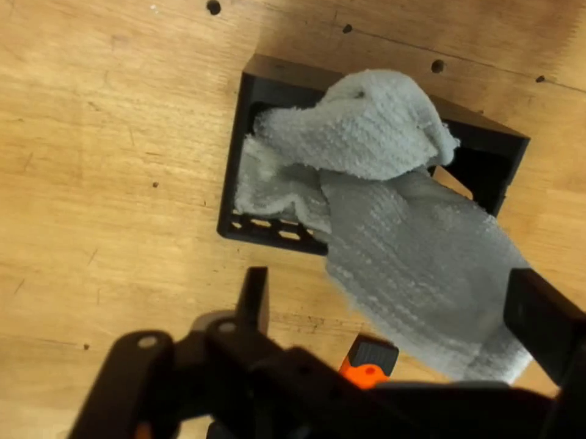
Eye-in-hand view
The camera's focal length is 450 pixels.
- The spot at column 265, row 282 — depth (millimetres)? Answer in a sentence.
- The estimated depth of the spot at column 265, row 282 from the camera is 145 millimetres.
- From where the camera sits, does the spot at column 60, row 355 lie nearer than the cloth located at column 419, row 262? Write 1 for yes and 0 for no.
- 0
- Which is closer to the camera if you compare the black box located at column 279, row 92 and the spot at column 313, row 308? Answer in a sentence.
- Depth-wise, of the black box located at column 279, row 92 and the spot at column 313, row 308, the nearer is the black box located at column 279, row 92.
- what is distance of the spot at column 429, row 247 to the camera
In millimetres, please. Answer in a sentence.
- Along the camera's viewing axis, the spot at column 429, row 247 is 186 millimetres out.
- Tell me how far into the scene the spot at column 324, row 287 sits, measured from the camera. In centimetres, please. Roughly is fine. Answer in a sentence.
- Measured from the camera, the spot at column 324, row 287 is 39 centimetres away.
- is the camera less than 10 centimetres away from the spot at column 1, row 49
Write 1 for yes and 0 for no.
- 0
